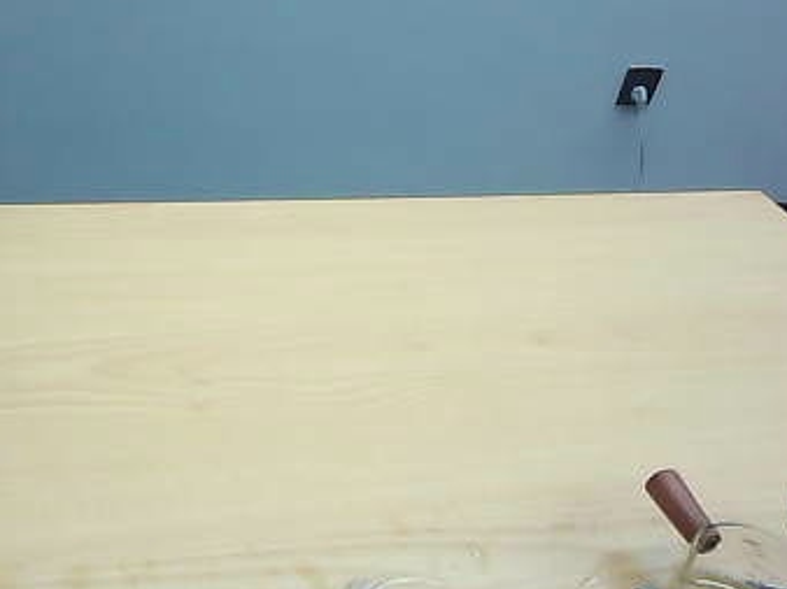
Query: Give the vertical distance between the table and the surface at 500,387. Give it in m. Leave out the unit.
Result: 0.000
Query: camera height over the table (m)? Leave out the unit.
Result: 0.403
